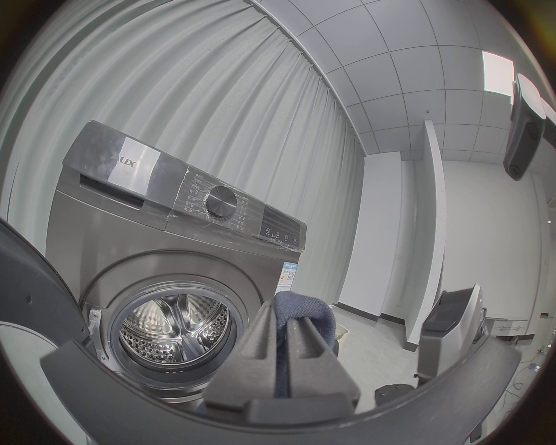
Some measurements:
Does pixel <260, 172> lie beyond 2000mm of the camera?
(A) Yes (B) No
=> B
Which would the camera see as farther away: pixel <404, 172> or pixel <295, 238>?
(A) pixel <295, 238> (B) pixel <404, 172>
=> B
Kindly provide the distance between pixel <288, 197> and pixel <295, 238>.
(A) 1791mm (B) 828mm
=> B
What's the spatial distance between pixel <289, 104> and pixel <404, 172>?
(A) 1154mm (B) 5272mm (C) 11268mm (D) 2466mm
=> D
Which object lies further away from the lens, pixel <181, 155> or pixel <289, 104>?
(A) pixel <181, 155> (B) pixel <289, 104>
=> B
